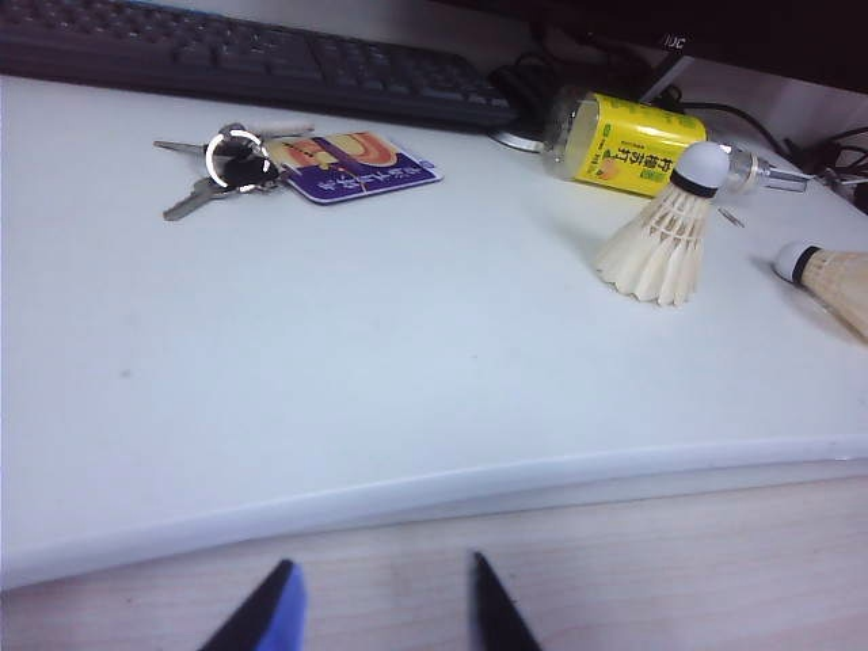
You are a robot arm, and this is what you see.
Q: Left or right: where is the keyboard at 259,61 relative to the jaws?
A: To reach the keyboard at 259,61, the hand has to go left.
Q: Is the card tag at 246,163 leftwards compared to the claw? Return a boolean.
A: True
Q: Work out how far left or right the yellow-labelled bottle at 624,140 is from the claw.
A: Relative to the jaws, the side-to-side position of the yellow-labelled bottle at 624,140 is 13.5 cm to the right.
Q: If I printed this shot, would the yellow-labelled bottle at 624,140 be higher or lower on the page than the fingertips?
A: In the shot, the yellow-labelled bottle at 624,140 appears higher than the fingertips.
